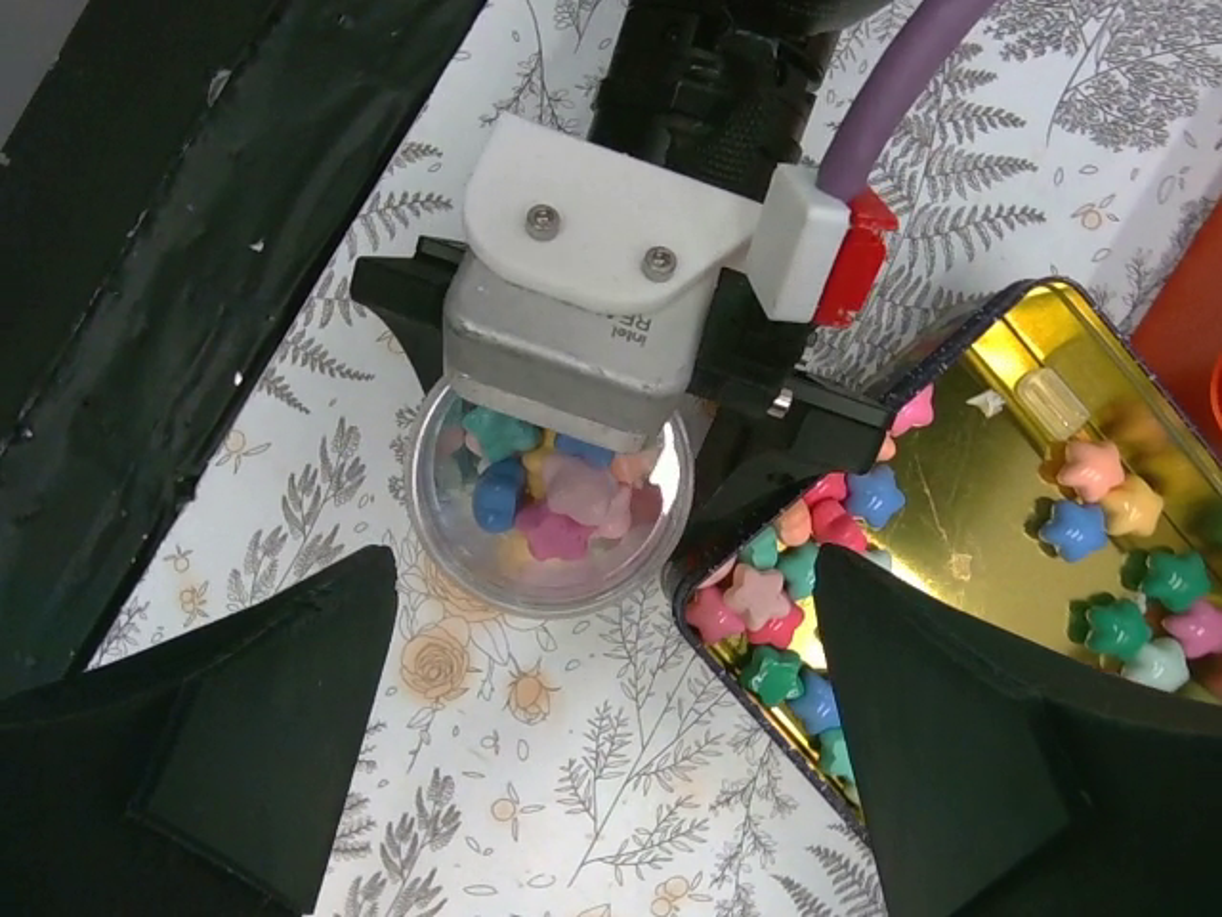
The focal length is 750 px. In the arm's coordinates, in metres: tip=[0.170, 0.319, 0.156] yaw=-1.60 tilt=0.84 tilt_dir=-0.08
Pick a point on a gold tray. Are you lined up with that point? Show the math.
Gold tray: pixel (961, 543)
Where the gripper would land if lowered vertically: (595, 529)
Error right in the image ≈ 0.146 m
Error up in the image ≈ -0.015 m
Image right, in the arm's axes = (cos(yaw), sin(yaw)) = (cos(-1.60), sin(-1.60)) = (-0.029, -1.000)
Image up, in the arm's axes = (-sin(yaw), cos(yaw)) = (1.000, -0.029)
Move = error right × image right + error up × image up = 0.146 × (-0.029, -1.000) + (-0.015) × (1.000, -0.029) = (-0.019, -0.146) m
New position = tip + move = (0.170, 0.319) + (-0.019, -0.146) = (0.151, 0.173) m
Length of the move = √((-0.019)² + (-0.146)²) = 0.147 m
Lined up (within 0.02 m)? 0.147 ≥ 0.02, so no
